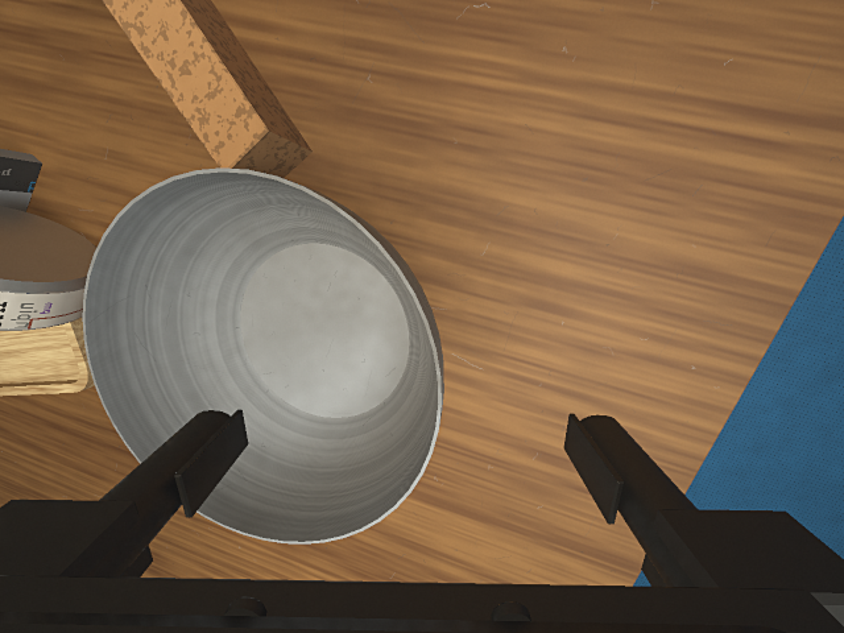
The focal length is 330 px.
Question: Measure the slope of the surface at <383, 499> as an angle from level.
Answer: Approximately 85°.

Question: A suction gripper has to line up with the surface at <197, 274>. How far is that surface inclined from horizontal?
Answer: Approximately 62°.

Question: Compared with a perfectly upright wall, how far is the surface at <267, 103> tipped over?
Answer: Approximately 0°.

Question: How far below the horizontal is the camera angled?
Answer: Approximately 72°.

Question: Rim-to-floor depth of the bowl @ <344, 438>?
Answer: Approximately 66 millimetres.

